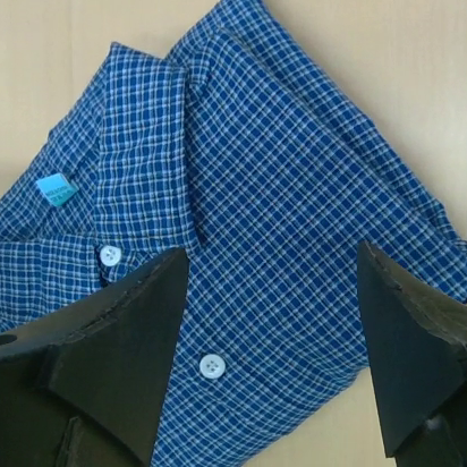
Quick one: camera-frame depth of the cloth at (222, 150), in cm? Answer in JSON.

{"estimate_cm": 22}

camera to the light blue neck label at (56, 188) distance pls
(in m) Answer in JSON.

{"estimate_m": 0.25}

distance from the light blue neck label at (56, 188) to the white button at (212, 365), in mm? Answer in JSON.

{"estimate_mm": 130}

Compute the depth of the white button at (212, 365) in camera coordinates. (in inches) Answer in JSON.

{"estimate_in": 9}

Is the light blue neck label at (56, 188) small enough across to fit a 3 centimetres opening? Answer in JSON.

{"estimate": true}

